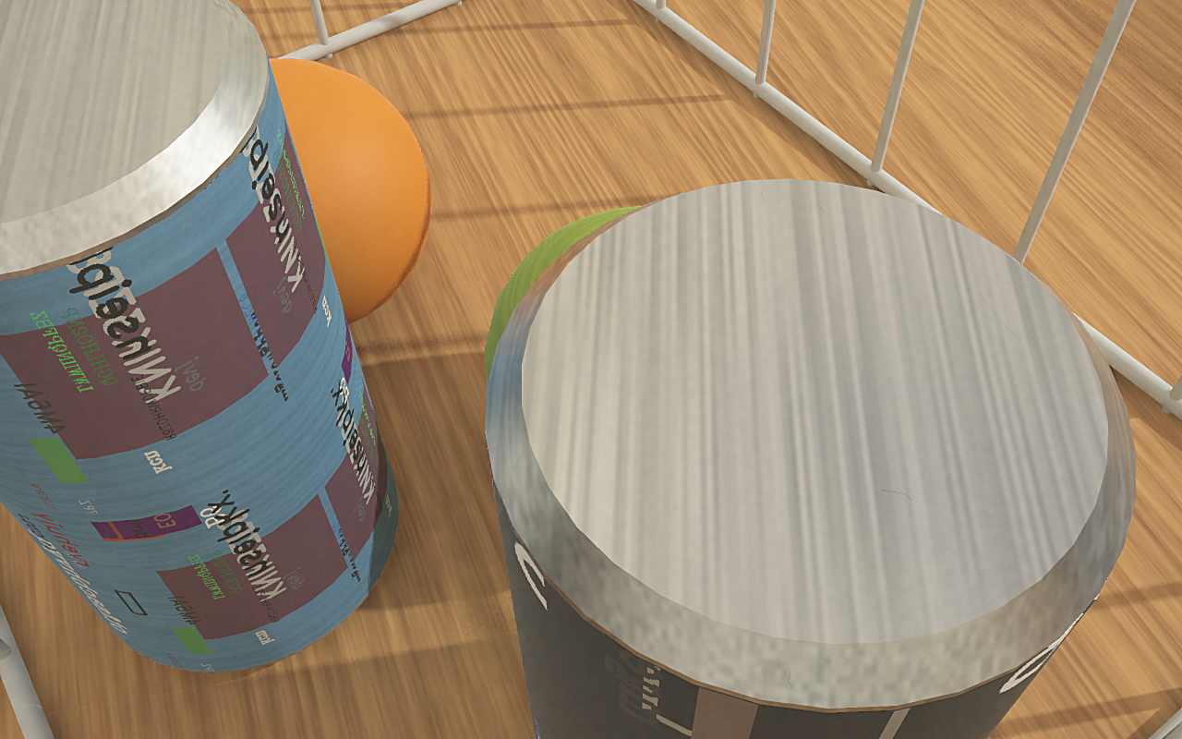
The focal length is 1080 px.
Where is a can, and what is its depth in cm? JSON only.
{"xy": [798, 471], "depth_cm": 10.1}
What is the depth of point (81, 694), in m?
0.22
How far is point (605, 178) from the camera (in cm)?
30.7
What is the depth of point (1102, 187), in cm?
30.1
